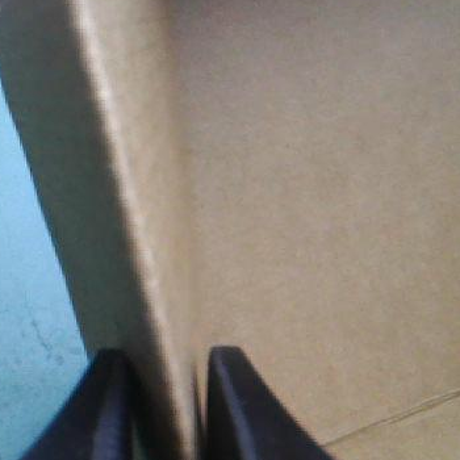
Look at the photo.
### Euclidean distance, fingertips → the brown cardboard box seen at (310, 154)?
A) 9.8 cm
B) 15.2 cm
C) 23.5 cm
A) 9.8 cm

